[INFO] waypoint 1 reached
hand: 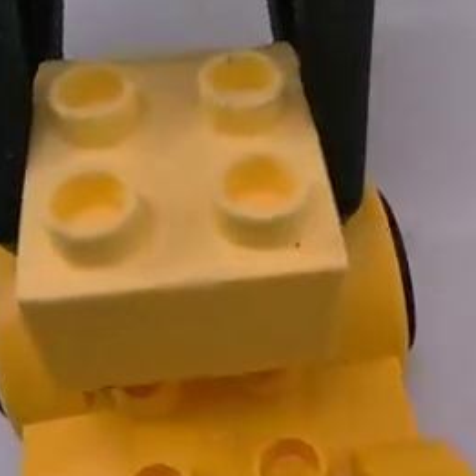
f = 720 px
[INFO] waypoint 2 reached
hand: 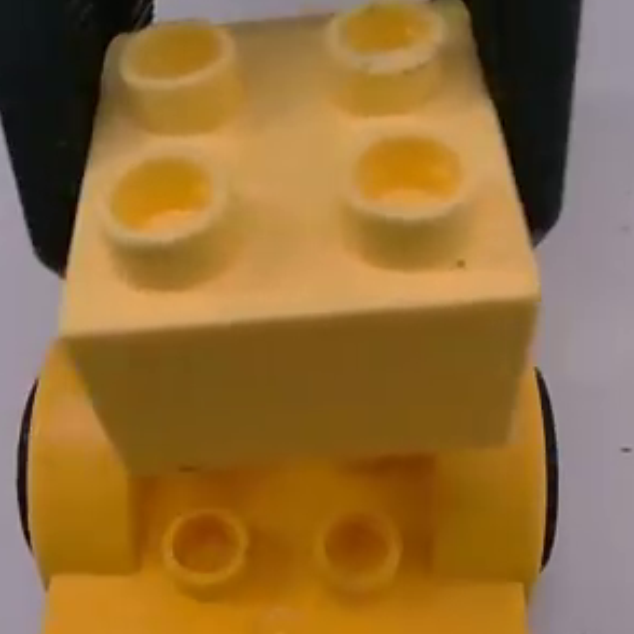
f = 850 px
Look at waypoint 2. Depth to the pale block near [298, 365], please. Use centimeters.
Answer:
6.0
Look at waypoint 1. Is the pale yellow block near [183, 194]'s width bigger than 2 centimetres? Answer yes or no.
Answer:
Yes.
